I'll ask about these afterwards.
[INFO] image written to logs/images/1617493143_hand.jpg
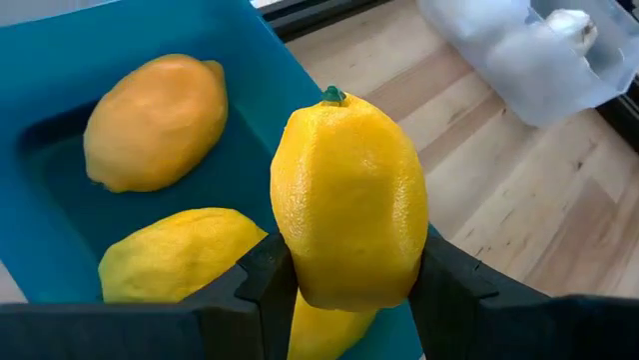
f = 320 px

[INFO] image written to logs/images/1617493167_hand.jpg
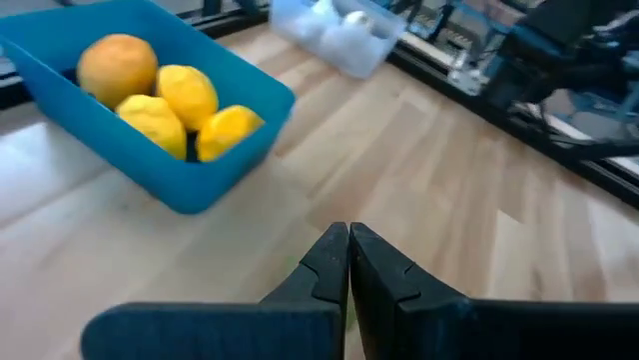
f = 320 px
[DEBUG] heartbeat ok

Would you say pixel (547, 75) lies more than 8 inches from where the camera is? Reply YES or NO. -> YES
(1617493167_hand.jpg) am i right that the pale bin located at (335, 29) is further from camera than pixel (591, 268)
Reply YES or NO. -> YES
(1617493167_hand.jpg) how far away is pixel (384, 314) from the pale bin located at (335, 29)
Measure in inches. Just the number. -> 17.8
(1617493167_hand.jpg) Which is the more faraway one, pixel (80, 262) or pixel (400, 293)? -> pixel (80, 262)
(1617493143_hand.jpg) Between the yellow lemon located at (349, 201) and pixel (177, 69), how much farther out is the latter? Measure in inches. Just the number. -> 2.7
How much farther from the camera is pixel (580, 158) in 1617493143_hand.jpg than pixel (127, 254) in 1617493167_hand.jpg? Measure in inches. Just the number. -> 3.5
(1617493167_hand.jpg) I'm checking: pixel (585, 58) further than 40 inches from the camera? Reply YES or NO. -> NO
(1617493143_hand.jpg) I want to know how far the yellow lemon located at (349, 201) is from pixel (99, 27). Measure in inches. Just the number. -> 5.2
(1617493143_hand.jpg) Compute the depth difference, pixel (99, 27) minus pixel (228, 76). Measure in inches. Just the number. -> -2.1
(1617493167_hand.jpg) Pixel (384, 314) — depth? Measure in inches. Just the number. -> 2.6
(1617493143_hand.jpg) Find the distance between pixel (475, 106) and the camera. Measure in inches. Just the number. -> 11.0
